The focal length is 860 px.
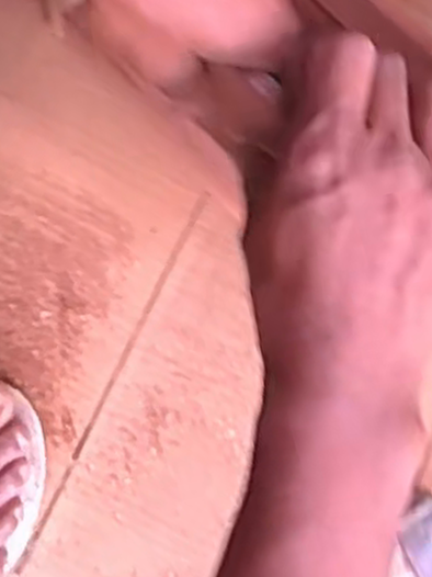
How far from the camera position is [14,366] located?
53.8 cm

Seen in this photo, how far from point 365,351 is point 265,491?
0.191ft

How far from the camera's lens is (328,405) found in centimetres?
30.5

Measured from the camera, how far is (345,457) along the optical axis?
0.995 ft

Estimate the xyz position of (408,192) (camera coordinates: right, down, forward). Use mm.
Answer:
(69, -35, 315)

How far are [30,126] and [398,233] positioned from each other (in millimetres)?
312

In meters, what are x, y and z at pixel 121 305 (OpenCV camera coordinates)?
(-0.060, 0.010, 0.547)

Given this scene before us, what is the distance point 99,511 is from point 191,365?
0.331 ft

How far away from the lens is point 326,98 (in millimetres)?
316

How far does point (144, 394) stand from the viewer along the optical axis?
543 mm

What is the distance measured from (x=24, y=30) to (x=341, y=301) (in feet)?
1.12

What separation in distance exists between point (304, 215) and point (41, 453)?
279mm

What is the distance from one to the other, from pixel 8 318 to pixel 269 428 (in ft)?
0.90

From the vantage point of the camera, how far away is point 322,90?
12.49 inches

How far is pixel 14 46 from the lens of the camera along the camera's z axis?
546mm

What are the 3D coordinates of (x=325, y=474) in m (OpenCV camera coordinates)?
(0.035, 0.060, 0.300)

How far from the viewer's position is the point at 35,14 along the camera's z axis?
545 millimetres

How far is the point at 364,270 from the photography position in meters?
0.31
